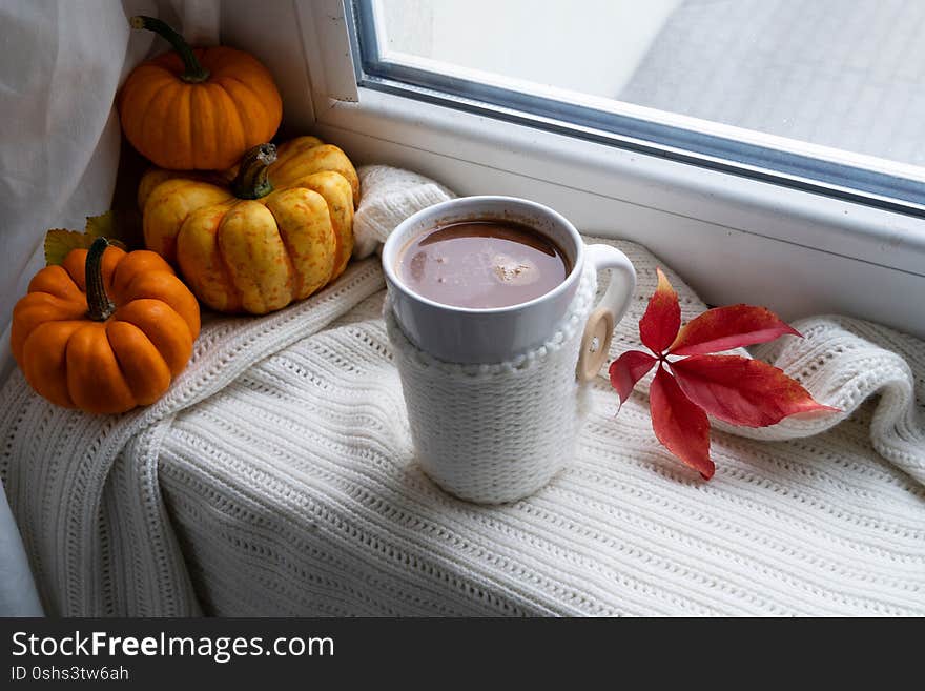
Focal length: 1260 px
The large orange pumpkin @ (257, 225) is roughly 11.2 centimeters across.
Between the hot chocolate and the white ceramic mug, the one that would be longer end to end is the white ceramic mug.
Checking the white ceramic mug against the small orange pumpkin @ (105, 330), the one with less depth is the white ceramic mug.
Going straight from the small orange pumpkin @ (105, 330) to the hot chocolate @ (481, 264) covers 19.9 centimeters.
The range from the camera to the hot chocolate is 55.1 centimeters.
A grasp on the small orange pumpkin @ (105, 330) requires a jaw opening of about 9.5 centimeters.
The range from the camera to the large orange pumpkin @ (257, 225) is 64.5 centimeters.
